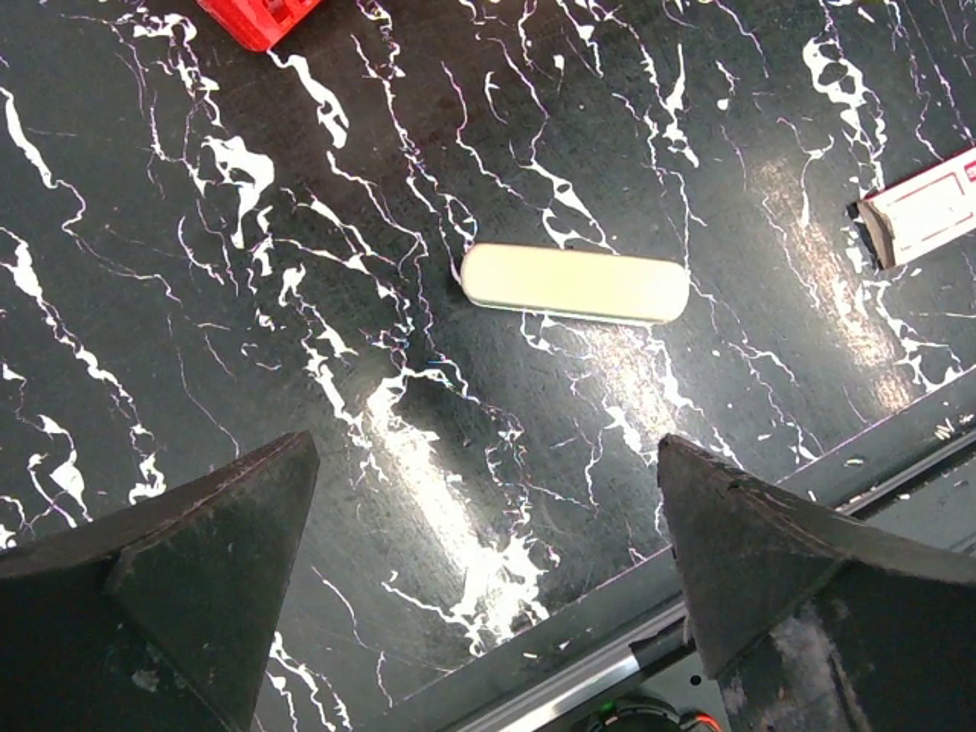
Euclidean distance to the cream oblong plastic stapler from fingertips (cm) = 14
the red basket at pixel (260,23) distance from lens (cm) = 27
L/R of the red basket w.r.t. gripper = left
